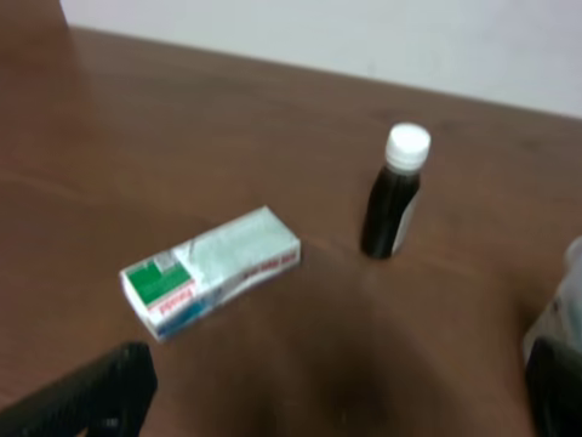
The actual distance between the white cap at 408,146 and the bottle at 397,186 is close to 1.3 in.
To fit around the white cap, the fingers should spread 1.1 in.
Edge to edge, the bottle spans 1.3 in.
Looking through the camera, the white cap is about 10.5 in away.
